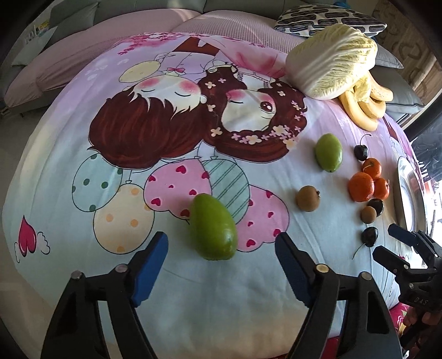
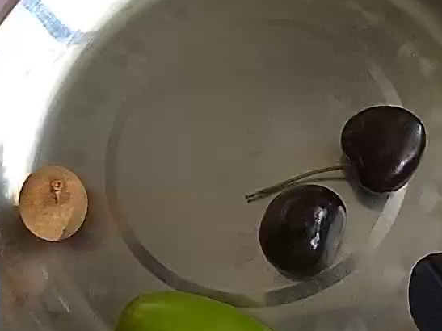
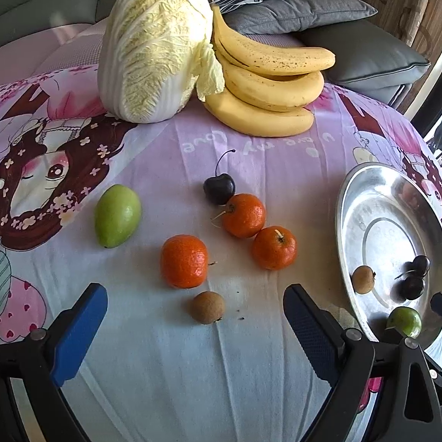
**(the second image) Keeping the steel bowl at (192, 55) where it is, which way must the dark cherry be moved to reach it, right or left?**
left

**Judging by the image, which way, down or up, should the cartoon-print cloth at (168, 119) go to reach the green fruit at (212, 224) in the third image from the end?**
down

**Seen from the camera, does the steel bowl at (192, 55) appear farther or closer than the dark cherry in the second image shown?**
farther

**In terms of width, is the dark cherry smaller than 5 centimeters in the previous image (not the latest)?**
yes

